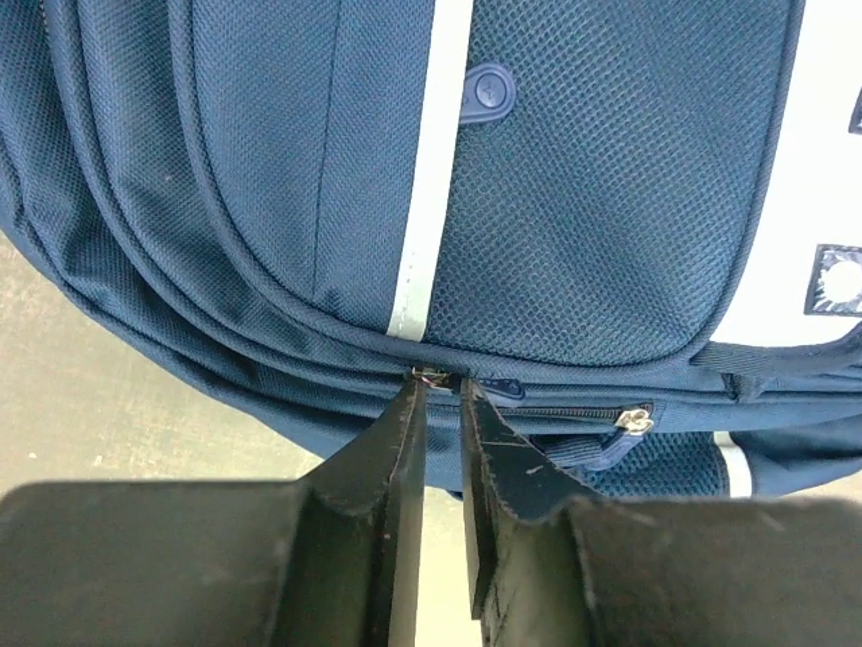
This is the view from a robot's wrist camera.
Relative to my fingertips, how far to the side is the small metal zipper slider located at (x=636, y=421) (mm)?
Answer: Something like 71mm to the right.
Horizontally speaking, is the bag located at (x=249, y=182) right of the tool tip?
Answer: no
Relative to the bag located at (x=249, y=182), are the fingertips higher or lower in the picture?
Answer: The fingertips are lower in the picture.
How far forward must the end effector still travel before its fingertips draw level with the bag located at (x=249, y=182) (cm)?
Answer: 2.1cm ahead.
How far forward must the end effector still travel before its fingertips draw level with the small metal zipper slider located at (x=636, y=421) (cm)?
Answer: That'd be 1.5cm.
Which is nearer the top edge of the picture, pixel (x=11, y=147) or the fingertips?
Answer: Pixel (x=11, y=147) is closer to the top edge than the fingertips.
